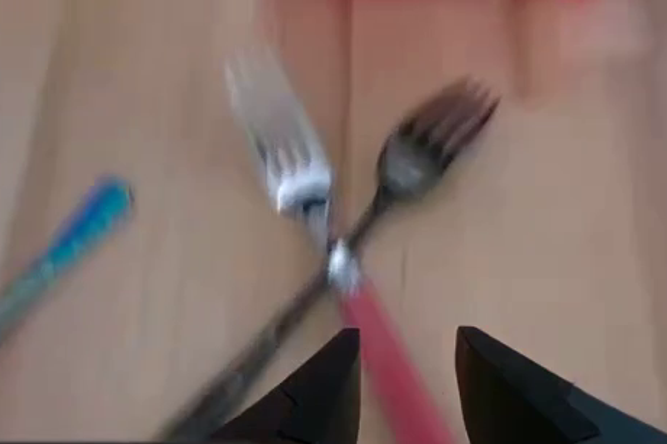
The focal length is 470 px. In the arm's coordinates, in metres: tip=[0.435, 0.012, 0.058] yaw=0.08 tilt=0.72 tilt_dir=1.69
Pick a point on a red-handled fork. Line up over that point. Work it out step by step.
Red-handled fork: pixel (387, 363)
Spot straight below the gripper: (404, 376)
Offset right in the image ≈ -0.006 m
Offset up in the image ≈ 0.004 m
Image right, in the arm's axes = (cos(yaw), sin(yaw)) = (cos(0.08), sin(0.08)) = (0.997, 0.080)
Image up, in the arm's axes = (-sin(yaw), cos(yaw)) = (-0.080, 0.997)
Move = offset right × image right + offset up × image up = -0.006 × (0.997, 0.080) + 0.004 × (-0.080, 0.997) = (-0.006, 0.004) m
Goal = tip + move = (0.435, 0.012) + (-0.006, 0.004) = (0.429, 0.016) m
Length of the move = √((-0.006)² + 0.004²) = 0.007 m
Already lined up (within 0.02 m)? 0.007 < 0.02, so yes
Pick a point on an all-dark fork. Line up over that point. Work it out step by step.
All-dark fork: pixel (402, 167)
Spot straight below the gripper: (404, 376)
Offset right in the image ≈ 0.001 m
Offset up in the image ≈ 0.076 m
Image right, in the arm's axes = (cos(yaw), sin(yaw)) = (cos(0.08), sin(0.08)) = (0.997, 0.080)
Image up, in the arm's axes = (-sin(yaw), cos(yaw)) = (-0.080, 0.997)
Move = offset right × image right + offset up × image up = 0.001 × (0.997, 0.080) + 0.076 × (-0.080, 0.997) = (-0.005, 0.076) m
Goal = tip + move = (0.435, 0.012) + (-0.005, 0.076) = (0.430, 0.088) m
Length of the move = √((-0.005)² + 0.076²) = 0.076 m
Already lined up (within 0.02 m)? 0.076 ≥ 0.02, so no
